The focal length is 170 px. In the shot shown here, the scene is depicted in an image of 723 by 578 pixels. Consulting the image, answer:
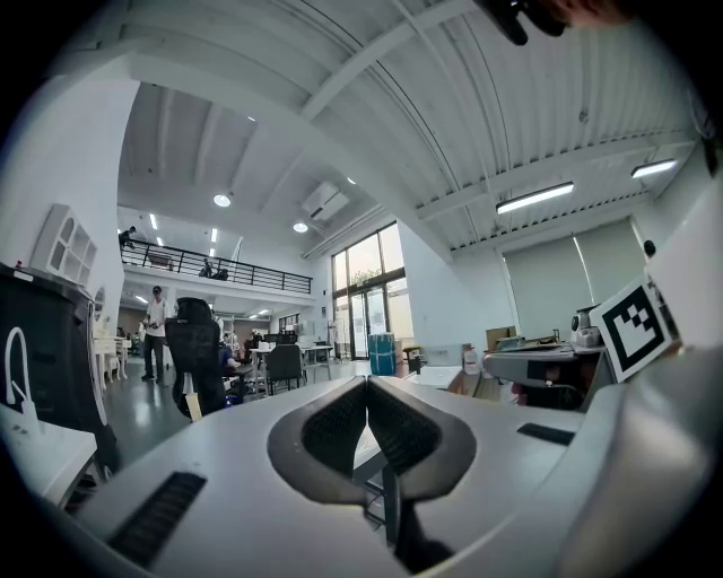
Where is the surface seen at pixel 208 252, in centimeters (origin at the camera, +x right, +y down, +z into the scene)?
(-642.4, -157.4, 555.8)

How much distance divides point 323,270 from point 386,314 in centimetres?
339.8

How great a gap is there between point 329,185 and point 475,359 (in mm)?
5830

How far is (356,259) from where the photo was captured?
621.9cm

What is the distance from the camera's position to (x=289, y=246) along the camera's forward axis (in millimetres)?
6973

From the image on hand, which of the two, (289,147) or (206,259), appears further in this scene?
(206,259)

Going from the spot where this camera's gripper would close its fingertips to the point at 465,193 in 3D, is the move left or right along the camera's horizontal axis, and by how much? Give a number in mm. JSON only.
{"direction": "right", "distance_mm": 1339}

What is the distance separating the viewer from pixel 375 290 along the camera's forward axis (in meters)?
5.48

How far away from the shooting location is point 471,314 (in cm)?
332.0

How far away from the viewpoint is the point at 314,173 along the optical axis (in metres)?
4.62

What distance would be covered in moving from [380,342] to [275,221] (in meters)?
6.33

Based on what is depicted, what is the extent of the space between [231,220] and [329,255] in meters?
4.07

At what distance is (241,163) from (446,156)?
18.966 ft

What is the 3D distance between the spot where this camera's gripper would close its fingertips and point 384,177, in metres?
2.02

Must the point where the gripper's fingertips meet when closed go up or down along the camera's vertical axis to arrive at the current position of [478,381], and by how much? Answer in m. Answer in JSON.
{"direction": "down", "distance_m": 1.543}

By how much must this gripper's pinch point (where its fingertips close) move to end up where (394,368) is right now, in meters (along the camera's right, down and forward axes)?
(0.692, 1.708, 3.483)

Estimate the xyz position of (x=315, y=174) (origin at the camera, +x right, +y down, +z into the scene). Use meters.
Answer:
(-1.504, -3.657, 4.675)

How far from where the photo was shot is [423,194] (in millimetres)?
2061

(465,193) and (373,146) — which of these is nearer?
(373,146)

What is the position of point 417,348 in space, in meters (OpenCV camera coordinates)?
(1.200, 1.299, 3.603)

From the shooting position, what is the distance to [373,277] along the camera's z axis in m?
5.56

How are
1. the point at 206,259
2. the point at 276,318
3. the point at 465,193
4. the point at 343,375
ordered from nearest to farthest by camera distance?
the point at 465,193
the point at 343,375
the point at 206,259
the point at 276,318

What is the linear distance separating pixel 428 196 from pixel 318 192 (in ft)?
13.23

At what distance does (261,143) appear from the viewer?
11.491 ft

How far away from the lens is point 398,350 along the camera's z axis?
4.25m

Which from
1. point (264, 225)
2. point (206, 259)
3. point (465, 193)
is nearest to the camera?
point (465, 193)

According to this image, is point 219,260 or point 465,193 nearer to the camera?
point 465,193
